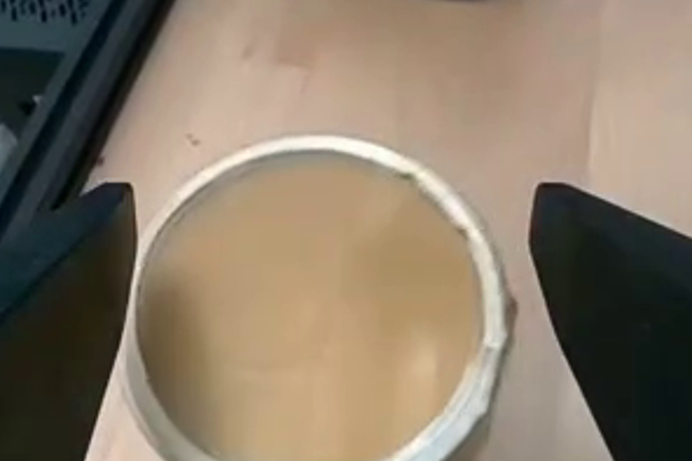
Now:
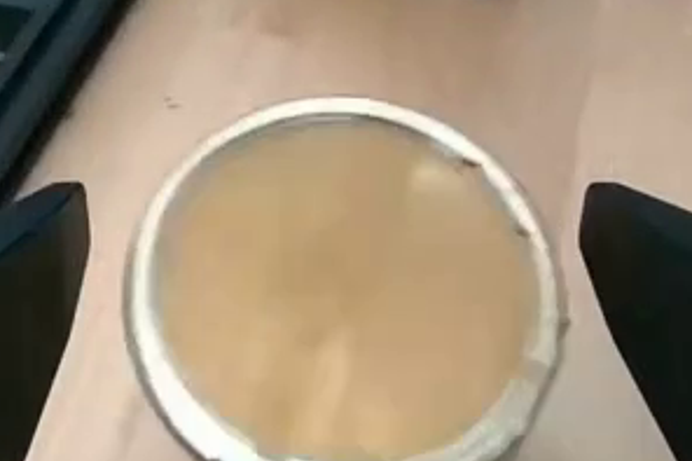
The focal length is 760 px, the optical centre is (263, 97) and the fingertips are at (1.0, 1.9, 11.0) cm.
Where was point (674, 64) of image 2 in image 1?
[681, 49]
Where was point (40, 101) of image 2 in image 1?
[78, 139]
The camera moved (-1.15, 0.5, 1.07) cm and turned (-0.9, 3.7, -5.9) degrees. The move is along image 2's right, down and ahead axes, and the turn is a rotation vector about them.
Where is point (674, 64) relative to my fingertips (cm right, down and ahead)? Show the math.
Match in image 1: (681, 49)
Lens distortion: small
With the camera's turn undone = (681, 49) rotated by (0.9, -3.7, 5.9) degrees = (623, 78)
Disparity in x = 623 - 674 = -51 px
Pixels from centre = 623 - 263 = 360 px
Depth = (focal length · move right - pixels from centre · move ahead) / disparity = (760 · (-1.15) - 360 · 1.07) / (-51) = (-874 - 385.2) / (-51) = -1259.2 / (-51) = 24.7 cm
Right of the camera = (x - centre x) · depth / focal length = (674 - 263) · 24.7 / 760 = 13.4 cm
Down from the camera = (y - centre y) · depth / focal length = (64 - 97) · 24.7 / 760 = -1.1 cm
From the fingertips = (right, down, depth) - fingertips = (13.4, -1.1, 24.7) - (1.0, 1.9, 11.0) = (12.4, -3.0, 13.7) cm
Between the fingers? no
